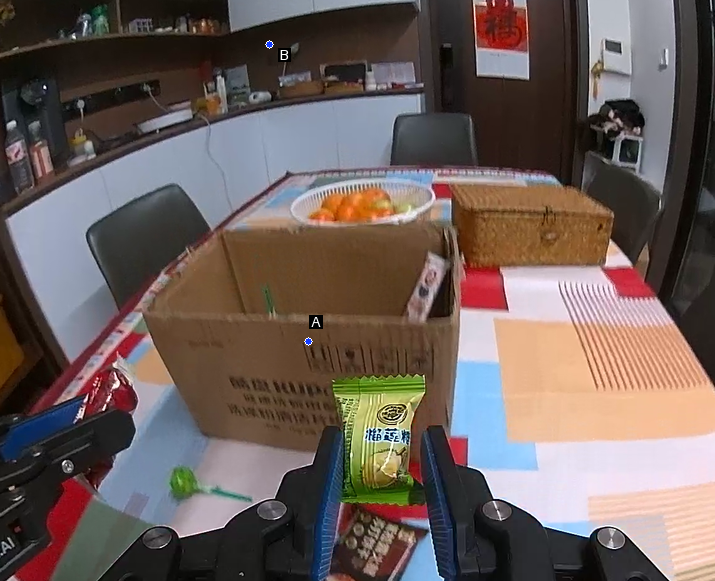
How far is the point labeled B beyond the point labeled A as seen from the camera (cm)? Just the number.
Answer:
173
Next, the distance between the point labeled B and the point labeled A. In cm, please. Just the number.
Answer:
237
